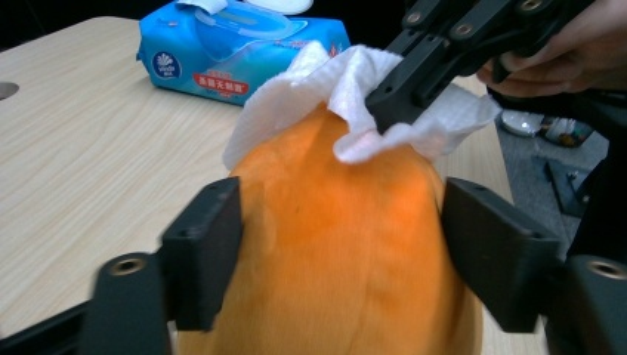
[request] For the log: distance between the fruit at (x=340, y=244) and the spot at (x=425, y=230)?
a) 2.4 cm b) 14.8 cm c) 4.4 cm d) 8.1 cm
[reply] a
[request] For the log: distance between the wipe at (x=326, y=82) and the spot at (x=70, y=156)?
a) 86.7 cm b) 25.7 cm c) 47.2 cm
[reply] b
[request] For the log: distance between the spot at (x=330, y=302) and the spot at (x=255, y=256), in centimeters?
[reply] 2.3 cm
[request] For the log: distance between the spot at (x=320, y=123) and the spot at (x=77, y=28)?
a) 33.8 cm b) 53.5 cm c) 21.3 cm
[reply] b
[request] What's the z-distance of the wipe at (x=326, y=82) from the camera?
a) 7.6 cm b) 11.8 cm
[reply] b
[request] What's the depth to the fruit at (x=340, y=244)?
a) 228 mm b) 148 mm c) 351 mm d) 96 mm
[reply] d
